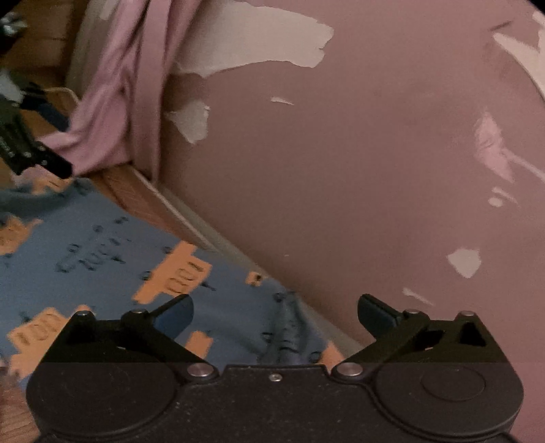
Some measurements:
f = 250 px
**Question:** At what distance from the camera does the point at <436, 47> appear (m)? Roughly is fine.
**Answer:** 0.16 m

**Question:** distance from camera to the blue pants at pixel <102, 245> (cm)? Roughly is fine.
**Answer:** 19 cm

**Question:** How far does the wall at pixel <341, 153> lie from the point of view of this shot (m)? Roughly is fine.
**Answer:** 0.24 m

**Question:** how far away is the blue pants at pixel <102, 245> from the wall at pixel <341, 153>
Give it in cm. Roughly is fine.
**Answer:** 24 cm

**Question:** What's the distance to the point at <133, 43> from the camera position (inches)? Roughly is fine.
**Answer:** 9 in

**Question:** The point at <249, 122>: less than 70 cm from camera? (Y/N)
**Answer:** Y

